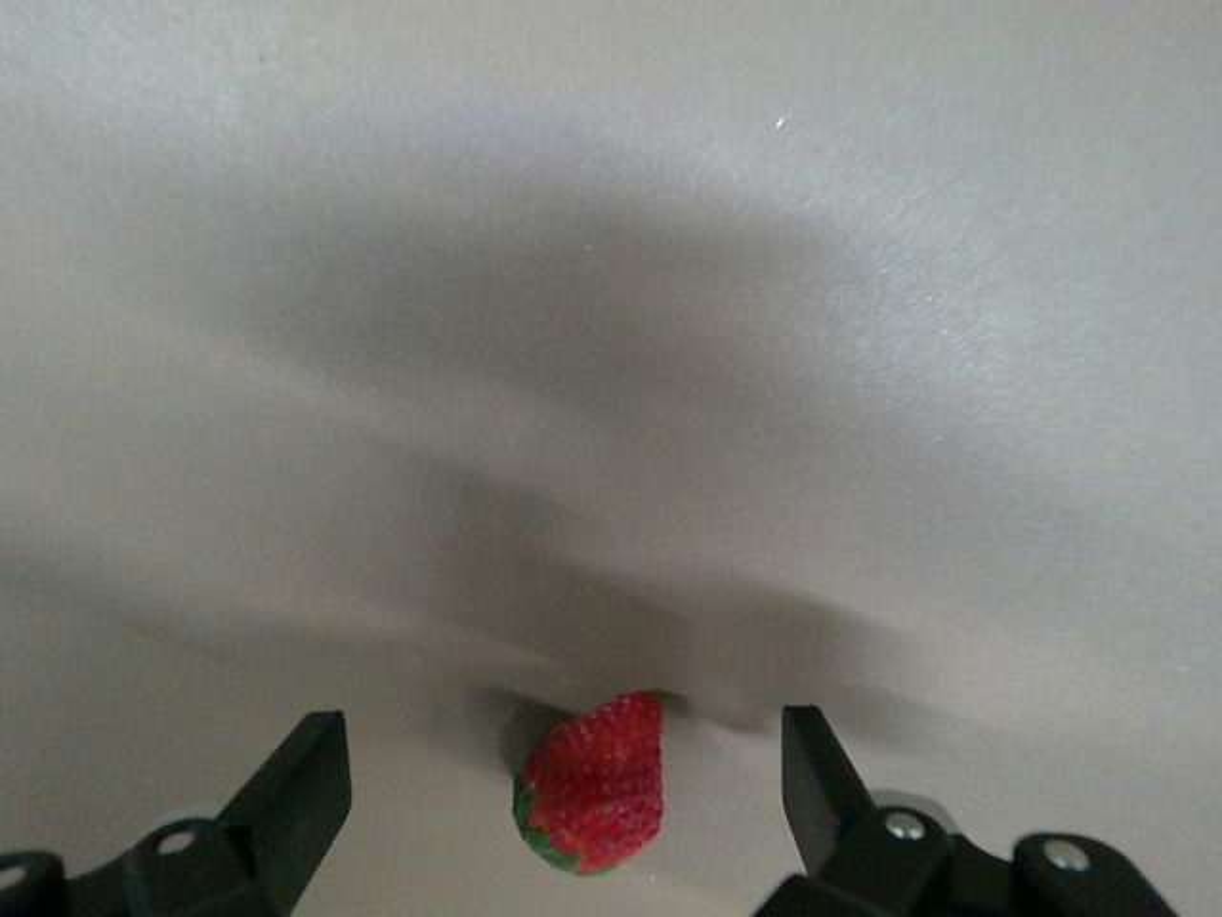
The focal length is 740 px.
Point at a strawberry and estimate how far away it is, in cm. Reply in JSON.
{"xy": [587, 788], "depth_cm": 14.7}
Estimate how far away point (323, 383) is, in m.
0.16
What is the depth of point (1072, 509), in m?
0.14
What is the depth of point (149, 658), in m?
0.18
